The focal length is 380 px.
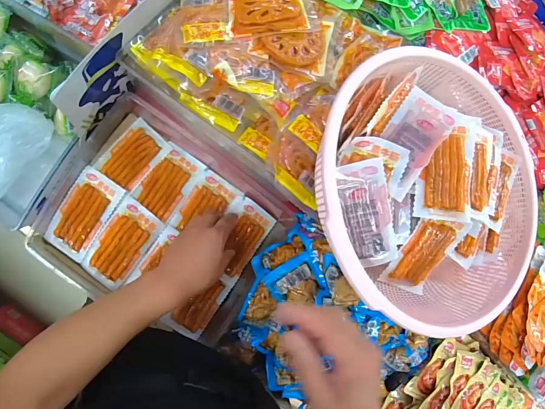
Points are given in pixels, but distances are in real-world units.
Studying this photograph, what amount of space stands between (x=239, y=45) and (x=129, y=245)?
296 millimetres

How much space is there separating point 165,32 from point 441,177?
35.1 centimetres

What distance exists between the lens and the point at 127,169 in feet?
1.662

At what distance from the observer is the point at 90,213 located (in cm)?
47.8

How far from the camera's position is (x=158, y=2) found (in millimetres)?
393

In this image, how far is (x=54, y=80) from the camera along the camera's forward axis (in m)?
0.421

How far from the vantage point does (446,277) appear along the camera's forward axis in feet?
1.531

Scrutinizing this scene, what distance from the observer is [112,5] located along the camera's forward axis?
0.415m

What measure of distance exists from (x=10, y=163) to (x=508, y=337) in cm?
77.6

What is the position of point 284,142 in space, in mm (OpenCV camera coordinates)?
(13, -70, 419)

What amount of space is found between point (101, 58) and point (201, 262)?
0.259 metres

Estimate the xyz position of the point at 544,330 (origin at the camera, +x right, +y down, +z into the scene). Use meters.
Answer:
(0.446, 0.185, 0.472)

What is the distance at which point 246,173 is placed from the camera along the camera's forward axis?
1.770 feet

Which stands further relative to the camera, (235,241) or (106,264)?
(235,241)

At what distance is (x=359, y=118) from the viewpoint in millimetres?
381

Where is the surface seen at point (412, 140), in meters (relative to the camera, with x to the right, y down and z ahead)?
(0.149, -0.074, 0.389)

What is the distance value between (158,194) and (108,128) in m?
0.123

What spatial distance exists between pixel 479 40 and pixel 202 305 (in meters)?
0.567

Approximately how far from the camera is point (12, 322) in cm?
102.5
